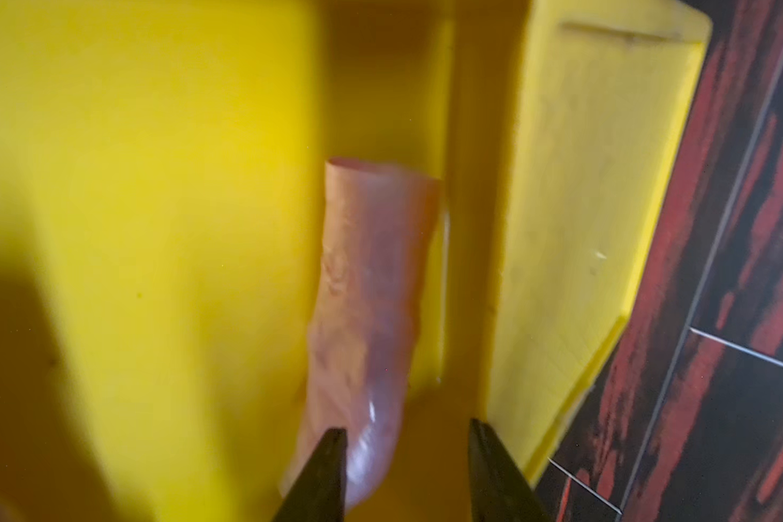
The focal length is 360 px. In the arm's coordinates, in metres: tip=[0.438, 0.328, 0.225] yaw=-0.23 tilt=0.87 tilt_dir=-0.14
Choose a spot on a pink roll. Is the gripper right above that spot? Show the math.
Pink roll: at (373, 361)
Going straight down, the gripper lands at: (339, 395)
Error right in the picture ≈ 0.010 m
Error up in the picture ≈ 0.010 m
Picture right, in the arm's axes = (cos(yaw), sin(yaw)) = (cos(-0.23), sin(-0.23)) = (0.974, -0.228)
Picture up, in the arm's axes = (-sin(yaw), cos(yaw)) = (0.228, 0.974)
Move = error right × picture right + error up × picture up = 0.010 × (0.974, -0.228) + 0.010 × (0.228, 0.974) = (0.012, 0.007) m
Goal = tip + move = (0.438, 0.328) + (0.012, 0.007) = (0.450, 0.335) m
Length of the move = √(0.012² + 0.007²) = 0.014 m
Lined up (within 0.02 m)? 0.014 < 0.02, so yes
